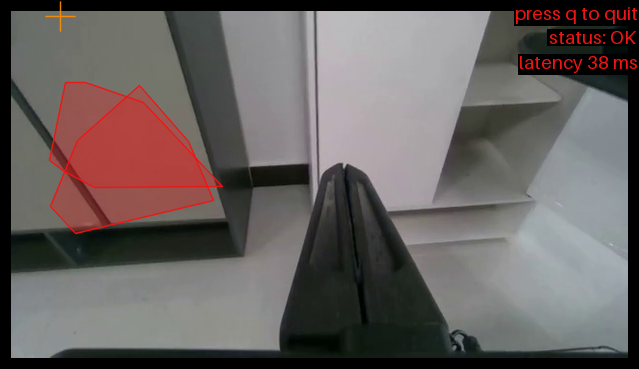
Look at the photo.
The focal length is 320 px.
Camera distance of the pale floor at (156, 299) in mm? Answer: About 720 millimeters
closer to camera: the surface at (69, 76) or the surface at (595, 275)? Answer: The surface at (69, 76)
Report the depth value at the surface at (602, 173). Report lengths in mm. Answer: About 568 millimeters
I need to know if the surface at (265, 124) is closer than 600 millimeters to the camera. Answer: No
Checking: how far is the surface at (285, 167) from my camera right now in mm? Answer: About 965 millimeters
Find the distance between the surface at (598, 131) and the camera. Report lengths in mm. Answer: About 556 millimeters
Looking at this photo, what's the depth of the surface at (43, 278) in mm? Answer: About 769 millimeters
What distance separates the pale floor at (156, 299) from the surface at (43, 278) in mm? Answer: About 312 millimeters
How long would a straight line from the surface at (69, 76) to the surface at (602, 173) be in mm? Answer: About 915 millimeters
